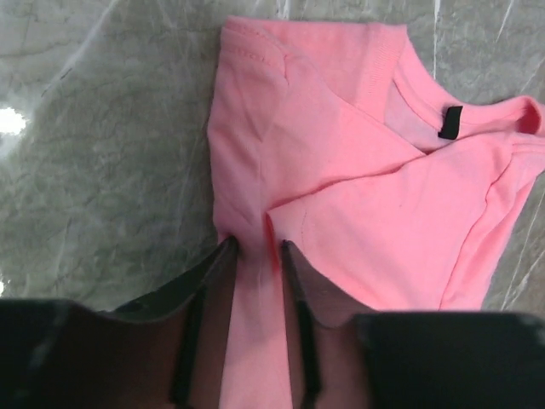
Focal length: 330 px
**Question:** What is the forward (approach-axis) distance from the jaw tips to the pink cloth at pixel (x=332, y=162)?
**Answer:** 38 mm

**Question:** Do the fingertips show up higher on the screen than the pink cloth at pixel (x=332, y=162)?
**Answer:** no

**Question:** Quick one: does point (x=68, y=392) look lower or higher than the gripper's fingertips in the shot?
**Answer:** lower

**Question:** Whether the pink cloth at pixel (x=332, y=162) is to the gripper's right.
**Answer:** yes

